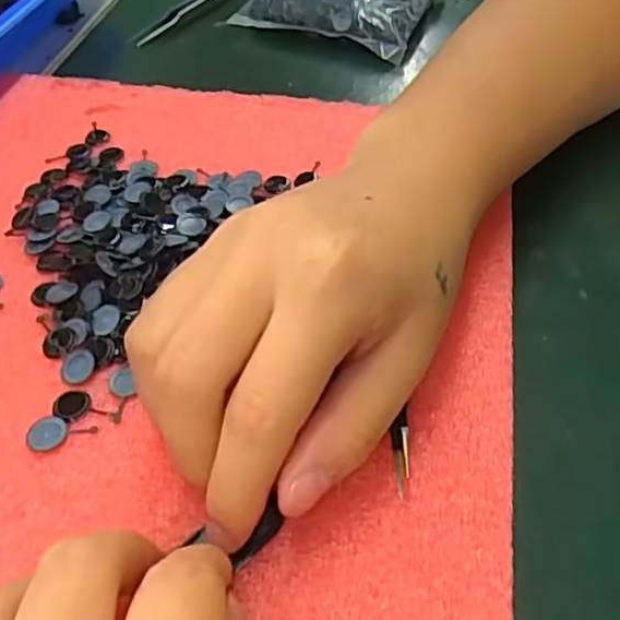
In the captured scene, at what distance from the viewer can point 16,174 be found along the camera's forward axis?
29.7 centimetres

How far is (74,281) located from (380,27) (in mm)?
213

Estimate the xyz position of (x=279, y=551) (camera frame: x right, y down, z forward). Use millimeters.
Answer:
(-7, 60, 190)

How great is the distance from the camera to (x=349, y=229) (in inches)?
6.92

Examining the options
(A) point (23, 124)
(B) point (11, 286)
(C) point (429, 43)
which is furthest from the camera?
(C) point (429, 43)

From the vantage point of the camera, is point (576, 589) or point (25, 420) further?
point (25, 420)

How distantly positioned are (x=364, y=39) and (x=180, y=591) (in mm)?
299

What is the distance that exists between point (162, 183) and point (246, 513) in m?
0.148

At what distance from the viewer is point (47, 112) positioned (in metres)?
0.327

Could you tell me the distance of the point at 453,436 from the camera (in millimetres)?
209

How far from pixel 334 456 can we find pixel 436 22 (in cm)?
31.1

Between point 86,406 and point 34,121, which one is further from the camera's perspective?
point 34,121

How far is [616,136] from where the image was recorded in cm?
30.4

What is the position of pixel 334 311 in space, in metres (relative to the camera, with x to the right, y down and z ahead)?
(0.006, 0.000, 0.168)

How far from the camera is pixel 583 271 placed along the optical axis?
261 millimetres

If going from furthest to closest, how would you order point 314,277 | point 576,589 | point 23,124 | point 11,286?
point 23,124, point 11,286, point 576,589, point 314,277

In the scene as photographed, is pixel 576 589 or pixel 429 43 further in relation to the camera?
pixel 429 43

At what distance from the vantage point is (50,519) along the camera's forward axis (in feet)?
0.652

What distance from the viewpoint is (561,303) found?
0.821 ft

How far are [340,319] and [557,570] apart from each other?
8.8 cm

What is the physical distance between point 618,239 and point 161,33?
27.2 cm

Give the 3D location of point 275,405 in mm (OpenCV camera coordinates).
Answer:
(-8, 21, 166)

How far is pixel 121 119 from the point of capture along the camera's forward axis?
32.0 cm
